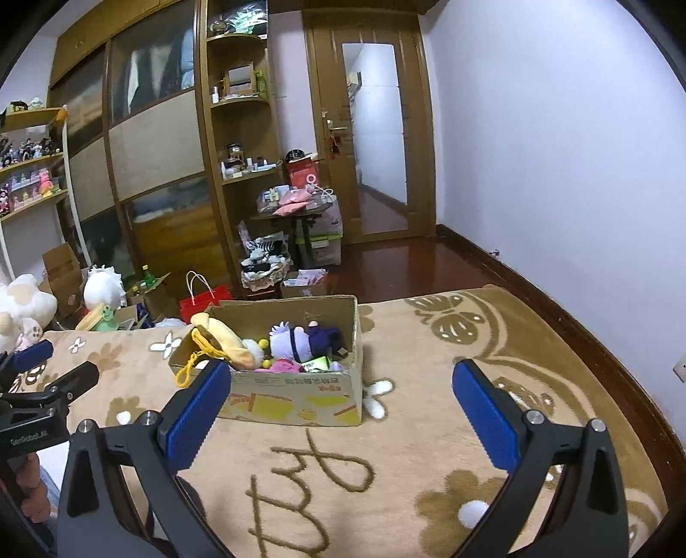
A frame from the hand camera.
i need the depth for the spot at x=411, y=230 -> Roughly 7.0 feet.
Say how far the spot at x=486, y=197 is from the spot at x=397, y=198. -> Roughly 2.6 feet.
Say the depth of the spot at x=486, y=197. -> Roughly 4.7 feet.
